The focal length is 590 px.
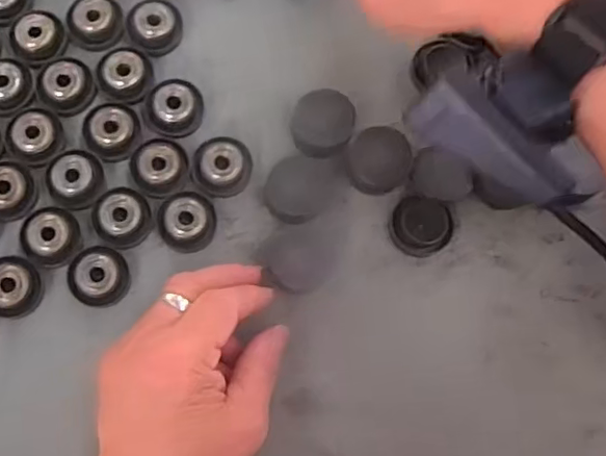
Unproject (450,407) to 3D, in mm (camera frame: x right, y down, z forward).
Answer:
(73, 93, 309)

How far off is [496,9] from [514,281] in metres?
0.14

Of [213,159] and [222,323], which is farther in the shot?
[213,159]

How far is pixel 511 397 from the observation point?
313 mm

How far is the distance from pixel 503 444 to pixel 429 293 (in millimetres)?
84

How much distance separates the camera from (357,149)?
1.093ft

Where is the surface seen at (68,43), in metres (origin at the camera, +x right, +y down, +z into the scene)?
(-0.134, -0.103, 0.333)

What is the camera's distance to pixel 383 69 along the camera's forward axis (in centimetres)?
36.1

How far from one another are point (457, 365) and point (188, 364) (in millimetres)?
147

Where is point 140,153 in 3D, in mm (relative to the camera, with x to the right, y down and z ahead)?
(-89, -39, 317)

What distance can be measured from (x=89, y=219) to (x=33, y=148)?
51 mm

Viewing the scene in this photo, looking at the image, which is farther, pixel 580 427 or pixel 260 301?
pixel 580 427

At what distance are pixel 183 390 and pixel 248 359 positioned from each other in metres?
0.04

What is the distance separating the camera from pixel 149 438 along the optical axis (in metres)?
0.23

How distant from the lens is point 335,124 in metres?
0.34

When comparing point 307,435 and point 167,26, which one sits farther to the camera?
point 167,26

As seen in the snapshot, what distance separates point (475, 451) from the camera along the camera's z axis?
304 mm

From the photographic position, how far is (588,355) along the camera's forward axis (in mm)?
325

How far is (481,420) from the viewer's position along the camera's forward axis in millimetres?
309

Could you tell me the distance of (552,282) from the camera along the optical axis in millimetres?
335

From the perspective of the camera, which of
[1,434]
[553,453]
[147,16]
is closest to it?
[1,434]

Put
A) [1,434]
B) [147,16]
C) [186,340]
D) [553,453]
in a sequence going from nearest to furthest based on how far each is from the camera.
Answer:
[186,340] < [1,434] < [553,453] < [147,16]
